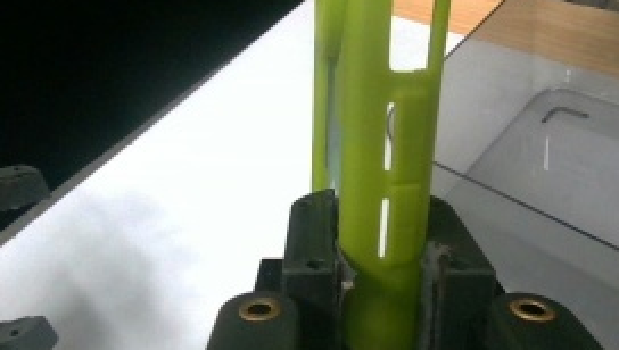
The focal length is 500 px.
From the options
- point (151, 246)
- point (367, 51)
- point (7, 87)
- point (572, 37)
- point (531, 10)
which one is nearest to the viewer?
point (367, 51)

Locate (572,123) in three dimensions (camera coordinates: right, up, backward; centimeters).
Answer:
(17.6, 3.4, -33.0)

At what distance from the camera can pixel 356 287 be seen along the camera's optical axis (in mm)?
84

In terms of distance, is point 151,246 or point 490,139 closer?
point 490,139

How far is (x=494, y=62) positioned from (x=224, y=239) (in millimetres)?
213

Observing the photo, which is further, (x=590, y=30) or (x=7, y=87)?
(x=7, y=87)

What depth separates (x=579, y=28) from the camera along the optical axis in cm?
31.6

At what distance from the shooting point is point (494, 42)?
282 millimetres

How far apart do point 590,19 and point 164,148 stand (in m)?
0.338

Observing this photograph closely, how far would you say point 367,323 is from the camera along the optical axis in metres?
0.085

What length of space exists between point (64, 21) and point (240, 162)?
0.654 meters

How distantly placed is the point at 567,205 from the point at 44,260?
385mm

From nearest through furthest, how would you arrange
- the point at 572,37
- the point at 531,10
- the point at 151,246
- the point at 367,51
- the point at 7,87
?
the point at 367,51, the point at 531,10, the point at 572,37, the point at 151,246, the point at 7,87

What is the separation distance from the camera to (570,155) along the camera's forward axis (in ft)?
1.031

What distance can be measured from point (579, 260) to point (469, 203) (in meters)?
0.071

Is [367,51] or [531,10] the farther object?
[531,10]

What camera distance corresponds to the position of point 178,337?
0.313 meters

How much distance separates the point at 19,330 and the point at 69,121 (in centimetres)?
85.2

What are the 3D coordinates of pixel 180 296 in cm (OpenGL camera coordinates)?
(-8.7, -8.3, -33.4)

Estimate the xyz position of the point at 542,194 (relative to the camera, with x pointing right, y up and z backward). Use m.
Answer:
(0.144, -0.012, -0.302)

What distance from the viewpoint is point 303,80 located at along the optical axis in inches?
17.71

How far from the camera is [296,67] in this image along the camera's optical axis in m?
0.466

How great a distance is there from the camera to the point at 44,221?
0.425m
